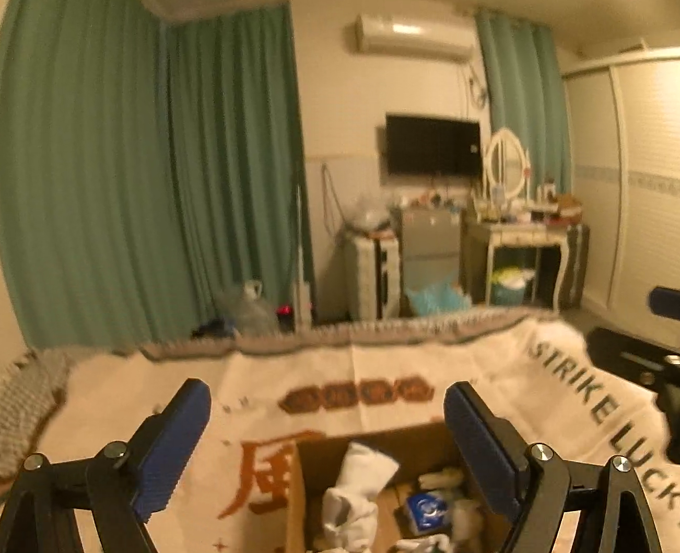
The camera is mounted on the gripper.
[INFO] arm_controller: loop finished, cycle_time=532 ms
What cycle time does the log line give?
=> The log line gives a cycle time of 532 ms.
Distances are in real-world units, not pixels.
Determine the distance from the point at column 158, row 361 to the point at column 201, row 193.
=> ~1.70 m
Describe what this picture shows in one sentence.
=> A gripper is held over an open cardboard box on a bed with a patterned cover, in a bedroom with green curtains, a wall-mounted television and a white dressing table.
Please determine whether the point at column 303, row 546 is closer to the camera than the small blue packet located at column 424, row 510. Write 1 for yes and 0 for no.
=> 1
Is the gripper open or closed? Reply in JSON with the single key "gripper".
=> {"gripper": "open"}
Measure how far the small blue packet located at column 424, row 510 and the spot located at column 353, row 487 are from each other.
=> My estimate is 0.10 m.
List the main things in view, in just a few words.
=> Gripper, cardboard box, bed, curtains, television, air conditioner, dressing table
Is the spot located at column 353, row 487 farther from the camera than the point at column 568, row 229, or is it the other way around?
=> That would be the point at column 568, row 229.
